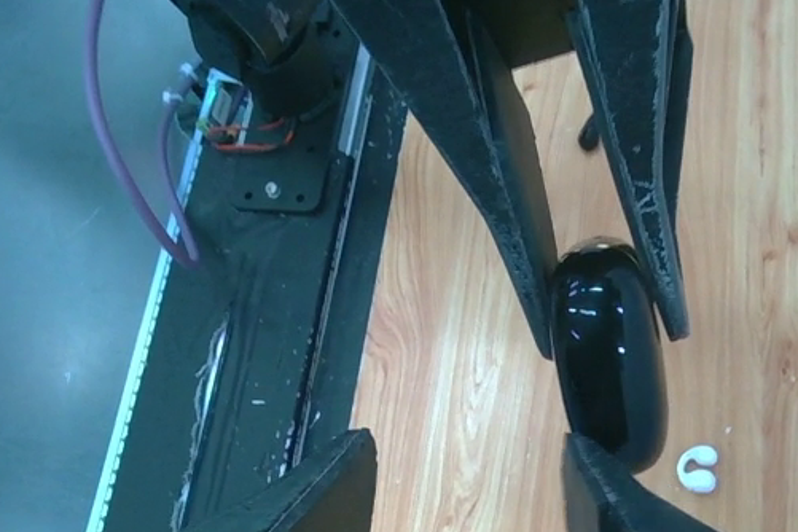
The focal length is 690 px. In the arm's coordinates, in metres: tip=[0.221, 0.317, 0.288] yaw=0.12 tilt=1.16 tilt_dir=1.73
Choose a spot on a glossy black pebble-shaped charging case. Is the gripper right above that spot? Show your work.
Glossy black pebble-shaped charging case: at (607, 333)
Where the gripper would land: (531, 526)
Error right in the image ≈ 0.031 m
Error up in the image ≈ 0.021 m
Image right, in the arm's axes = (cos(yaw), sin(yaw)) = (cos(0.12), sin(0.12)) = (0.993, 0.120)
Image up, in the arm's axes = (-sin(yaw), cos(yaw)) = (-0.120, 0.993)
Move = error right × image right + error up × image up = 0.031 × (0.993, 0.120) + 0.021 × (-0.120, 0.993) = (0.028, 0.025) m
New position = tip + move = (0.221, 0.317) + (0.028, 0.025) = (0.249, 0.342) m
Distance to move = √(0.028² + 0.025²) = 0.038 m
Lined up (within 0.02 m)? 0.038 ≥ 0.02, so no
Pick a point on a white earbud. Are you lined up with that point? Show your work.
White earbud: at (696, 480)
Where the gripper would land: (531, 526)
Error right in the image ≈ 0.098 m
Error up in the image ≈ 0.024 m
Image right, in the arm's axes = (cos(yaw), sin(yaw)) = (cos(0.12), sin(0.12)) = (0.993, 0.120)
Image up, in the arm's axes = (-sin(yaw), cos(yaw)) = (-0.120, 0.993)
Move = error right × image right + error up × image up = 0.098 × (0.993, 0.120) + 0.024 × (-0.120, 0.993) = (0.094, 0.036) m
New position = tip + move = (0.221, 0.317) + (0.094, 0.036) = (0.315, 0.353) m
Distance to move = √(0.094² + 0.036²) = 0.101 m
Lined up (within 0.02 m)? 0.101 ≥ 0.02, so no
